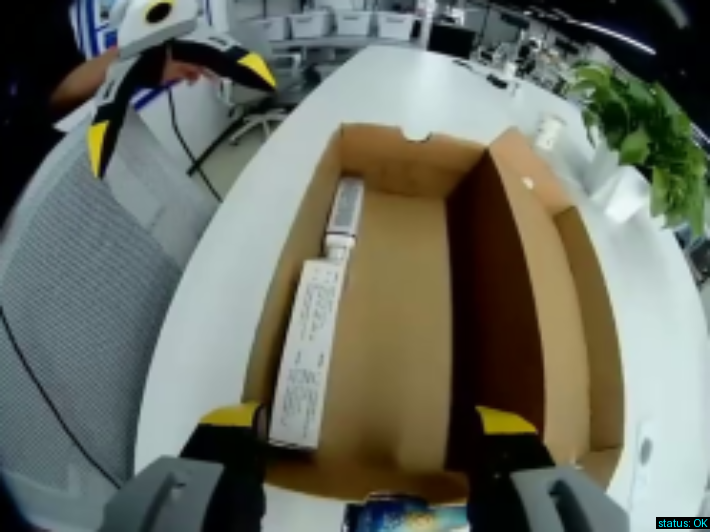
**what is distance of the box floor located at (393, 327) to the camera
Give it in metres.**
It's roughly 0.215 m from the lens.

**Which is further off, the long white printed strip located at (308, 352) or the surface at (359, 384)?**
My answer is the surface at (359, 384).

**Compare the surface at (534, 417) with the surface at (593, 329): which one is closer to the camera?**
It's the surface at (534, 417).

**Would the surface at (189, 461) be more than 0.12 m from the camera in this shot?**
No

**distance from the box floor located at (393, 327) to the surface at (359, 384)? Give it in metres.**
It comes to 0.055 m.

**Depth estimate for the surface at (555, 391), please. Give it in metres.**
I'd estimate 0.107 m.

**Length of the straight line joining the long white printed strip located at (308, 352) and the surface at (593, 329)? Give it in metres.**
I get 0.276 m.

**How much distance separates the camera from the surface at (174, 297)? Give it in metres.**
About 0.227 m from the camera.

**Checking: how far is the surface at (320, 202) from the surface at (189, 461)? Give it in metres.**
About 0.199 m apart.

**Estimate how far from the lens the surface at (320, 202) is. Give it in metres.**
0.215 m from the camera.

